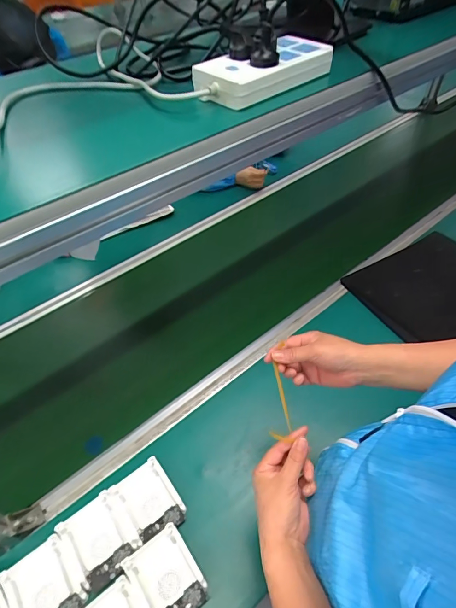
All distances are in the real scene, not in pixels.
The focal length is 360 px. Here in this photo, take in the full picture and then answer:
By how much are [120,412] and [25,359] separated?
1.230ft

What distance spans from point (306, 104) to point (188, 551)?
0.686m

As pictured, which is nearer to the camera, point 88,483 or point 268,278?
point 88,483

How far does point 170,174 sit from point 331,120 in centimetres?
29.6

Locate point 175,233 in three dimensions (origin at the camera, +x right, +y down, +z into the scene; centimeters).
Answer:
(-17.2, -23.2, 118.4)

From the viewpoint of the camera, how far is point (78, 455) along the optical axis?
692mm

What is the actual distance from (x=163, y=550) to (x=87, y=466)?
217 mm

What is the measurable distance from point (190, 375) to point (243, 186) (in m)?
0.727

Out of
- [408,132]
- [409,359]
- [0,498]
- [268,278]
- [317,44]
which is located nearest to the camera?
[409,359]

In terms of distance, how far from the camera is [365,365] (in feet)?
1.518

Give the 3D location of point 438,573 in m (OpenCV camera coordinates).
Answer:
(0.116, 0.149, 0.199)

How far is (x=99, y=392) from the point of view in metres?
0.777

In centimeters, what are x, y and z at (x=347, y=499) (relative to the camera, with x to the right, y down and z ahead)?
(10.3, 16.9, 31.1)

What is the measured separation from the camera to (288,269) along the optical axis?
110.7cm

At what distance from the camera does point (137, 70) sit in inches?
22.68

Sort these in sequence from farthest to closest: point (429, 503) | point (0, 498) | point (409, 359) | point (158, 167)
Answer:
point (0, 498) > point (409, 359) > point (158, 167) > point (429, 503)

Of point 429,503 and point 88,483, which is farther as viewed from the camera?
point 88,483

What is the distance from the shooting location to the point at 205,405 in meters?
0.743

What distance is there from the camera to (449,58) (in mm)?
690

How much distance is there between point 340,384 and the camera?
0.488m

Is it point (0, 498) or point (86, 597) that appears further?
point (0, 498)

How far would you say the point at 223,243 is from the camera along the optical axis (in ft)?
4.110

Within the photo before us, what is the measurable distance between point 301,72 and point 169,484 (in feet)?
2.209
